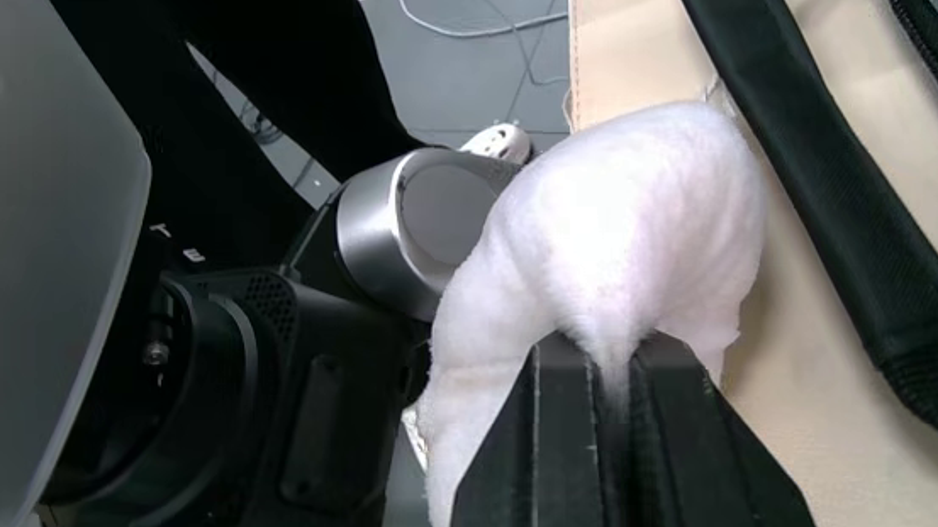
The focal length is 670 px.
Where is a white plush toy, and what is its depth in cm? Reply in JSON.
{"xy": [623, 238], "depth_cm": 9.0}
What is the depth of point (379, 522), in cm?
26.7
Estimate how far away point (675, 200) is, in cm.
9.7
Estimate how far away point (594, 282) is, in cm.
8.7
